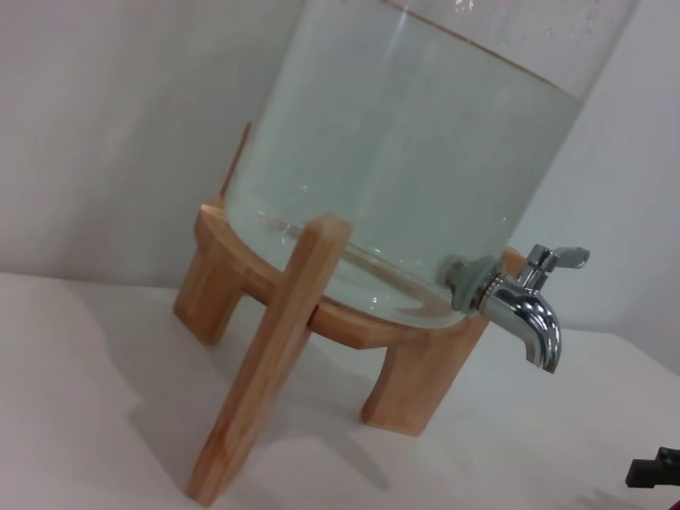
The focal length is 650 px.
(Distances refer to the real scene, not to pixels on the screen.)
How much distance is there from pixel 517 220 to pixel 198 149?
207mm

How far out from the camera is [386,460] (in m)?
0.369

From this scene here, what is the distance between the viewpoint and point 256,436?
11.44 inches

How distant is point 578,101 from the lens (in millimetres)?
283

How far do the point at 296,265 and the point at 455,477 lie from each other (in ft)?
0.675

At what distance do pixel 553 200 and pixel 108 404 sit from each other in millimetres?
472

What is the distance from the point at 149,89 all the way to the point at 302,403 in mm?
204

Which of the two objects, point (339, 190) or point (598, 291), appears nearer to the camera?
point (339, 190)

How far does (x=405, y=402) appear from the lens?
1.264 feet

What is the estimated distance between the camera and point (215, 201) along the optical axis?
33.9cm

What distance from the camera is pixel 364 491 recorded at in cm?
33.4

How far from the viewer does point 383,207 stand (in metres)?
0.291

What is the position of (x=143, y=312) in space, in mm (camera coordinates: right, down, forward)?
(-117, 34, 402)

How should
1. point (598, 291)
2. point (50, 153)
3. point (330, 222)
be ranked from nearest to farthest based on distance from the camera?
point (330, 222) < point (50, 153) < point (598, 291)

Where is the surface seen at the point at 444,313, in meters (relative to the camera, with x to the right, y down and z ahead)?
(0.055, 0.027, 0.318)

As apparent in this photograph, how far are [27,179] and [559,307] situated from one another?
0.582m

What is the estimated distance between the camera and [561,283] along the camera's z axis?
720 mm

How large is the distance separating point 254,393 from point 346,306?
0.183ft

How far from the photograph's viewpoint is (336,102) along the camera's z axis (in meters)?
0.279

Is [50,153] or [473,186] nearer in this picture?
[473,186]

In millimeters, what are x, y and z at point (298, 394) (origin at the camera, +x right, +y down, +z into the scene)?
(-21, 83, 392)

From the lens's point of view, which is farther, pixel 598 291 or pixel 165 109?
pixel 598 291

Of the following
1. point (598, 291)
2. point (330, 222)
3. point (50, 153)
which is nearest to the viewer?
point (330, 222)
